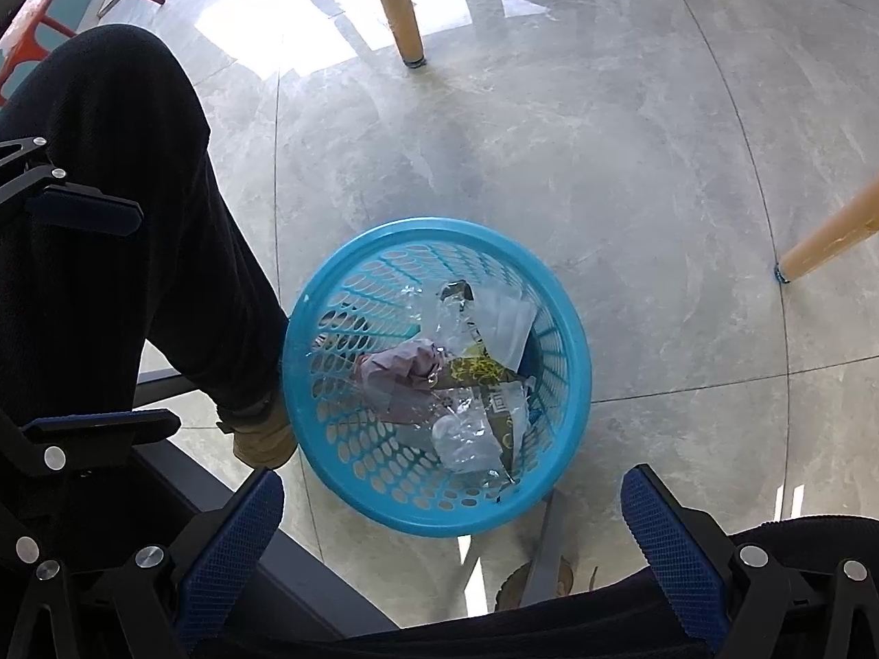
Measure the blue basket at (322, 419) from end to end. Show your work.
Actual size ≈ 27.5 cm
Edges: (392, 223), (482, 530)
Apparent size = √((482 − 392)² + (530 − 223)²) = 320 px
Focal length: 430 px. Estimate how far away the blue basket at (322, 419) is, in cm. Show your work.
Depth = focal length × actual size ÷ apparent size = 430 × 27.5 ÷ 320 = 37.0 cm
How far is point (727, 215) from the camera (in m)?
0.495
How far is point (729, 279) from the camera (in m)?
0.499
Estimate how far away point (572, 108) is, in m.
0.540
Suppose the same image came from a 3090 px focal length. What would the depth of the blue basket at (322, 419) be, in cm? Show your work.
Depth = focal length × actual size ÷ apparent size = 3090 × 27.5 ÷ 320 = 265.5 cm
